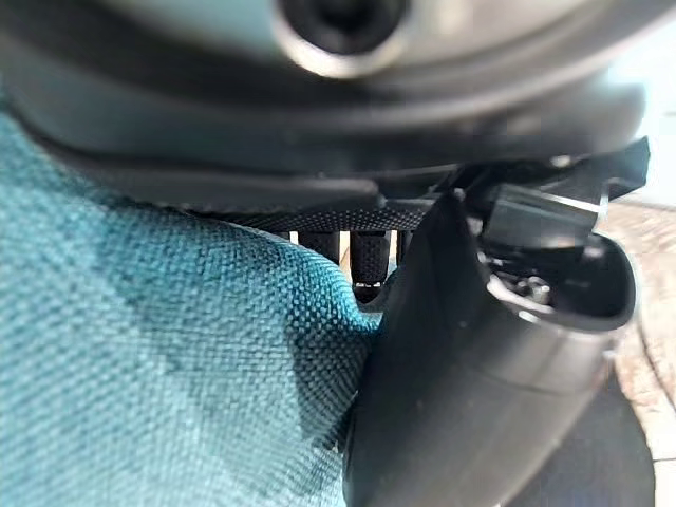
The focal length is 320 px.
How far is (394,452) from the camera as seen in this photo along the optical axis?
0.081 metres

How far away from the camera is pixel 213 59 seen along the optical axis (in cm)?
4.7

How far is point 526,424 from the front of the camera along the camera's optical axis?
6.7 cm

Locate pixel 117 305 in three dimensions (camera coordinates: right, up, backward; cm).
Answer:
(-4.7, -0.8, -6.4)

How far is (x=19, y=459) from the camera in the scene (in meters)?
0.056

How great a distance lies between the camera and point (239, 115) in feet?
0.169

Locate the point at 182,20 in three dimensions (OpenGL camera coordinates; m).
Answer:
(-0.022, 0.032, -0.042)

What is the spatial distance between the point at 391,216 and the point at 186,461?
7.6 centimetres

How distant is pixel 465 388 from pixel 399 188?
0.044m

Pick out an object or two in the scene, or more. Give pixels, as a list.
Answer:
- teal fabric [158,370]

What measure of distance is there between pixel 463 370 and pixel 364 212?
4.2 centimetres

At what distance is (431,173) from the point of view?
62mm

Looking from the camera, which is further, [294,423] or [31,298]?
[294,423]

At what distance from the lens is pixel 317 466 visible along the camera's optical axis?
0.086 metres

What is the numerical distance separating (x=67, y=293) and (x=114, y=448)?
0.033 m

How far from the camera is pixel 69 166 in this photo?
62mm
